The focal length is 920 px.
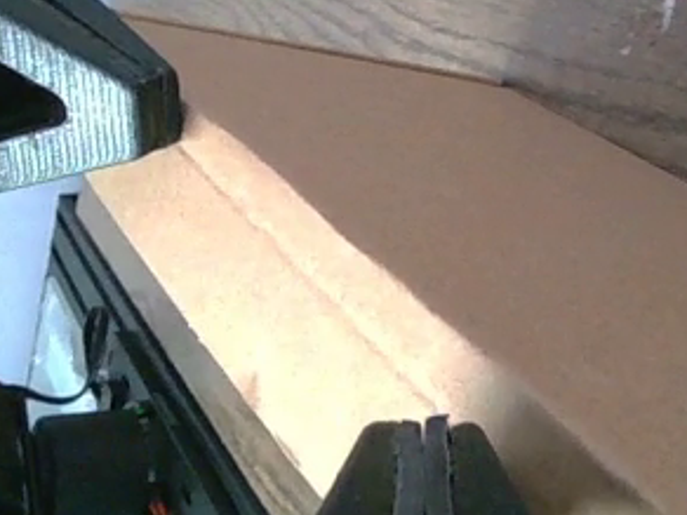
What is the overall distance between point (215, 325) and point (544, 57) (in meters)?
0.164

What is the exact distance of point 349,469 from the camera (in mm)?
83

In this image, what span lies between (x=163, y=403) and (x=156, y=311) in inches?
2.25

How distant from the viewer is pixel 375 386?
115 millimetres

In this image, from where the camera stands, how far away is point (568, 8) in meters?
0.268

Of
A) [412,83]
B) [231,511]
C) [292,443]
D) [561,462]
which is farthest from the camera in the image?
[231,511]

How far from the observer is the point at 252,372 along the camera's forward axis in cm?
14.3

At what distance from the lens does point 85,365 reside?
2.206 ft

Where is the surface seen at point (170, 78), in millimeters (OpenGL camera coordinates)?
(-31, 32, -164)

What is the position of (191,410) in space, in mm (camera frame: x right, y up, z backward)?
(-81, -81, -516)

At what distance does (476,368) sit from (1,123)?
14.1cm

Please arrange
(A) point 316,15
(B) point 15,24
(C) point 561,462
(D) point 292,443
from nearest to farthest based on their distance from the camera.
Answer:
(C) point 561,462, (D) point 292,443, (B) point 15,24, (A) point 316,15

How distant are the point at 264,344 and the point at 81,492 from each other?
0.388 metres

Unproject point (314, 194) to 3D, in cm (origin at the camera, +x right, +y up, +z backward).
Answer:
(-0.4, 0.9, -13.5)

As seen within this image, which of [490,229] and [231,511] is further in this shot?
[231,511]

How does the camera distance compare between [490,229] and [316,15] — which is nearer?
[490,229]

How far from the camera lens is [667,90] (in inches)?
9.29

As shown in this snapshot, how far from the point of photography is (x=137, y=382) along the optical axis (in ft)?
1.824

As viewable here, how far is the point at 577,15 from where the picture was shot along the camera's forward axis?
264mm

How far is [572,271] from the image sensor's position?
0.440 ft

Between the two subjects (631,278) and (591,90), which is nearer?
(631,278)

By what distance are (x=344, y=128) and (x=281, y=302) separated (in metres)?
0.052

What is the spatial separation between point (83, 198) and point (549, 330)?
0.632 meters
